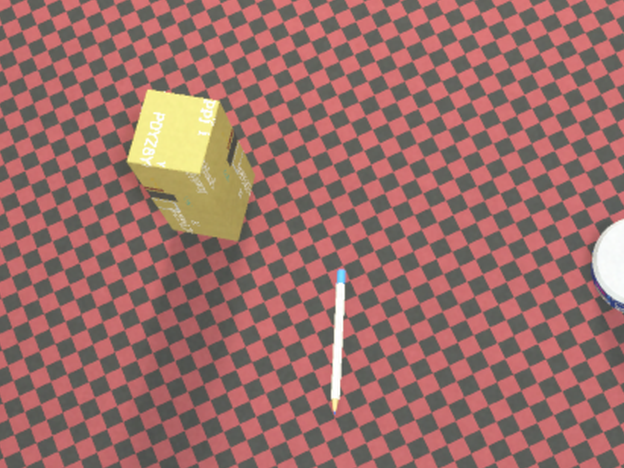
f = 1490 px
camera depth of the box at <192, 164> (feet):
4.1
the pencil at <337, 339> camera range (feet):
4.5
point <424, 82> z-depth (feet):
4.7
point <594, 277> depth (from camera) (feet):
4.4
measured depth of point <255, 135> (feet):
4.8
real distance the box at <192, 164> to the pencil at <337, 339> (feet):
0.7
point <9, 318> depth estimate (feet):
4.7
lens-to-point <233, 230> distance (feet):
4.6
